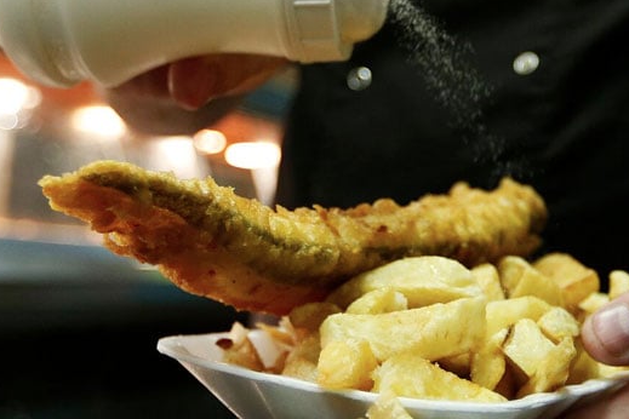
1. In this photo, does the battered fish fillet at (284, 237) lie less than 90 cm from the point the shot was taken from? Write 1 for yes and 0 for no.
1
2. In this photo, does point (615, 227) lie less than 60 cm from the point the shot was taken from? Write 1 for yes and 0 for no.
0
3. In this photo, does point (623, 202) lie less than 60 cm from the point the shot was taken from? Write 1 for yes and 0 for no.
0
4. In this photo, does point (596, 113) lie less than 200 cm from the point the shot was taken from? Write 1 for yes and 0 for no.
1
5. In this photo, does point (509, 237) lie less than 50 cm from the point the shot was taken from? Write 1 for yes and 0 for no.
0
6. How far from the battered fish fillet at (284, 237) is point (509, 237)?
0.188 m
